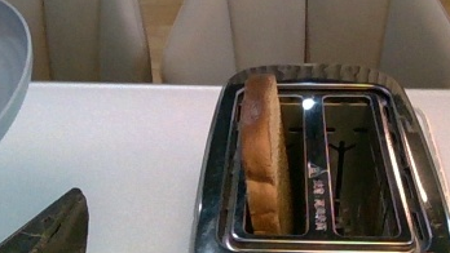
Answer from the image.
the light brown wholemeal bread slice at (x=264, y=155) forward offset from the jaw tips along the gripper's axis ... 0.18m
